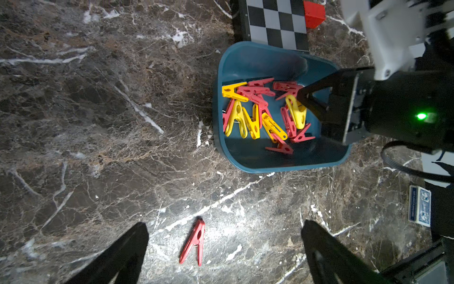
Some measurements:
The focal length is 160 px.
1. Looking at the image, how far left or right of the fingertips is the teal plastic storage box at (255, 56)? I need it in centimetres. Use a full sentence.
To be in line with the teal plastic storage box, the fingertips should slide 5 cm right.
2. Looking at this wrist-camera photo, should the end effector go up or down to be pointed right at the teal plastic storage box? Use a full sentence.
For the fingers to point right at the teal plastic storage box, the wrist-cam view says move up.
3. Tell me the along-axis distance from the gripper's tips to the yellow plastic clothespin. I need it in centimetres. Use a full sentence.
Depth-wise, along the approach, the yellow plastic clothespin lies in front of the fingers by 17 cm.
4. quick check: the yellow plastic clothespin left or right of the tool tip
Use a full sentence.
In the photo, the yellow plastic clothespin is found to the right of the gripper.
5. How far past the fingertips, in the pointing direction, is the teal plastic storage box? I need it in centimetres. Use a full sentence.
Moving straight along its axis, the tool tip reaches the level of the teal plastic storage box after 20 cm.
